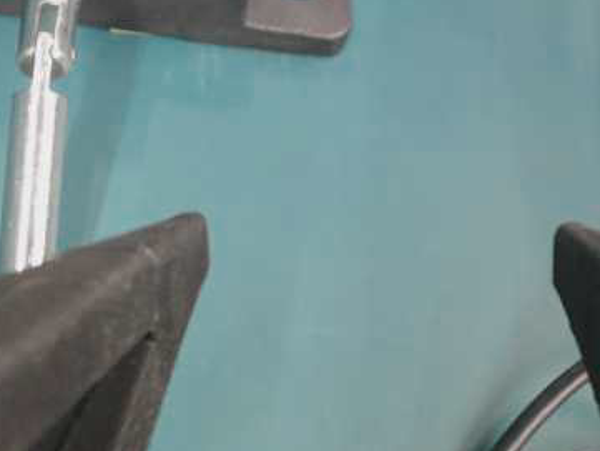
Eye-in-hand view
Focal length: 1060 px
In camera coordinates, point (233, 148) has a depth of 11.2 inches.
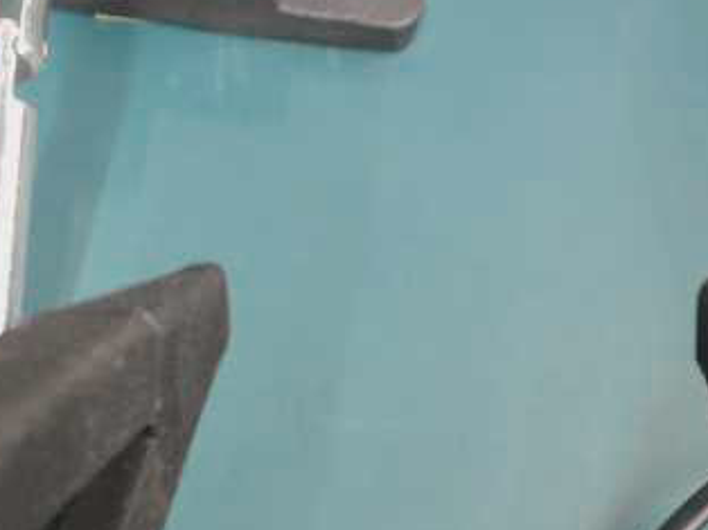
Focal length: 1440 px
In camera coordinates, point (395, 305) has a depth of 10.9 inches.
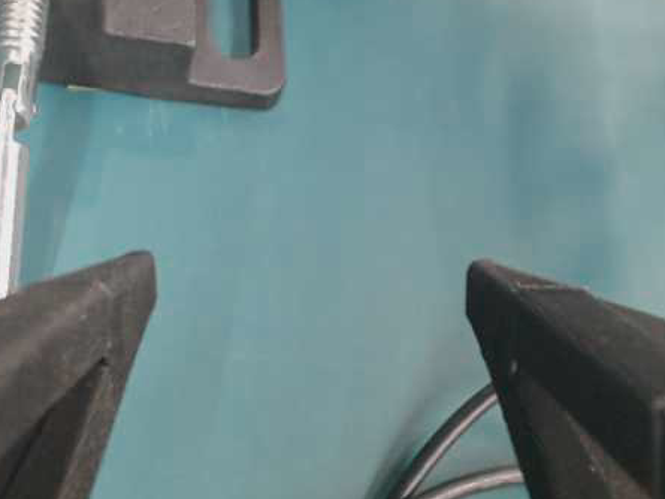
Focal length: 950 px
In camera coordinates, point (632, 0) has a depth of 15.8 inches.
